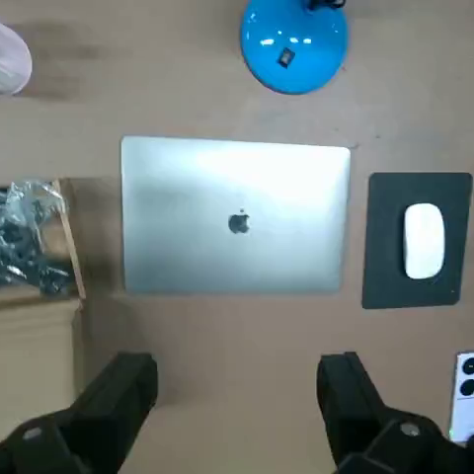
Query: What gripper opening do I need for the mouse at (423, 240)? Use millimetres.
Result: Probably around 60 mm.
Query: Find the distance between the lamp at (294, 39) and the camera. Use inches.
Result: 19.3 in or so.
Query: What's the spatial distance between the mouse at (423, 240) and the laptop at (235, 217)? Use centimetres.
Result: Around 27.1 cm.
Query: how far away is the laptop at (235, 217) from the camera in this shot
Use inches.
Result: It's 20.7 in away.
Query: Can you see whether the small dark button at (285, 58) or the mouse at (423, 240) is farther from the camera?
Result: The mouse sits farther back.
